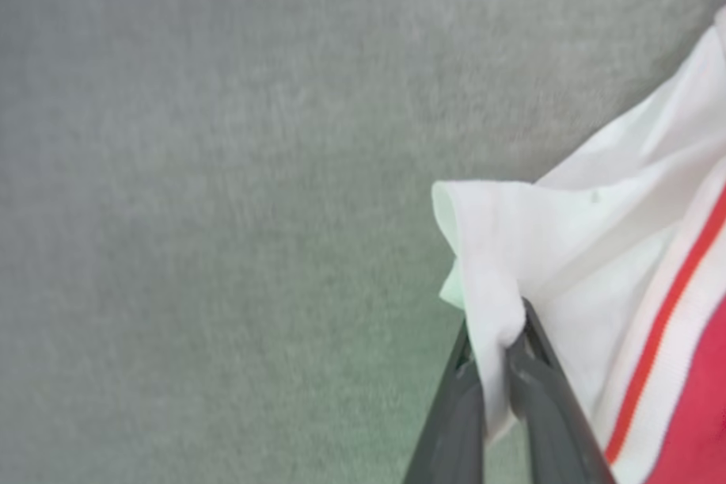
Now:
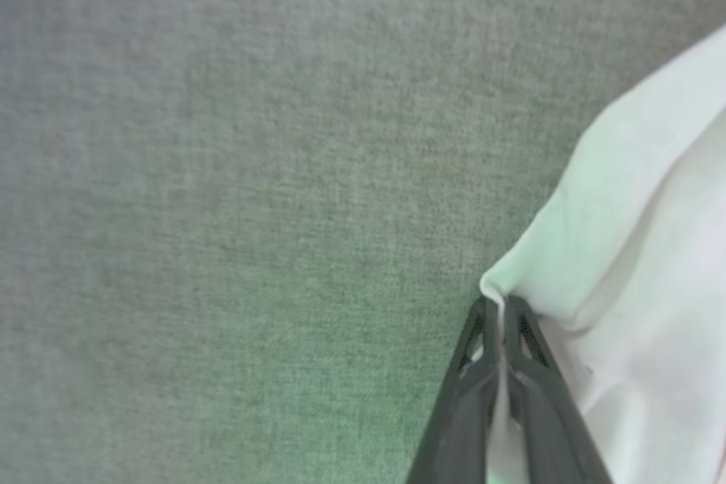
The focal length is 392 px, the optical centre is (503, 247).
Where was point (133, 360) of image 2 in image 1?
[107, 483]
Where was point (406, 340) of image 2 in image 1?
[274, 420]
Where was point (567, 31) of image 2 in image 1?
[304, 189]
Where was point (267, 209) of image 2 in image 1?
[160, 356]
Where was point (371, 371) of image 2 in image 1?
[259, 449]
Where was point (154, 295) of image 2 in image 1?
[109, 433]
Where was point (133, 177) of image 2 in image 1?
[79, 358]
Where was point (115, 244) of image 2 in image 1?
[78, 405]
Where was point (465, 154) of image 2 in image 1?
[268, 283]
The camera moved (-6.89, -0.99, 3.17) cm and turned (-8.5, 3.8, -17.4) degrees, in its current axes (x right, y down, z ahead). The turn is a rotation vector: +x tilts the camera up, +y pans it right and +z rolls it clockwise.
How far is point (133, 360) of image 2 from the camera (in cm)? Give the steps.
Match in image 1: (107, 483)
Lens distortion: too large to triangulate
Estimated depth ≈ 8.9 cm
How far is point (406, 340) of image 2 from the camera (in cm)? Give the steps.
Match in image 1: (274, 420)
Lens distortion: small
Corrected for the turn = (274, 420) rotated by (8.5, -3.8, 17.4) degrees = (215, 282)
Parallax in x = 215 − 406 = -191 px
Pixels from centre = 215 − 503 = -288 px
Depth = (focal length × move right − pixels from centre × move ahead) ÷ parallax = (392 × (-6.89) − (-288) × 3.17) ÷ (-191) = (-2700.88 − (-912.96)) ÷ (-191) = -1787.92 ÷ (-191) = 9.4 cm
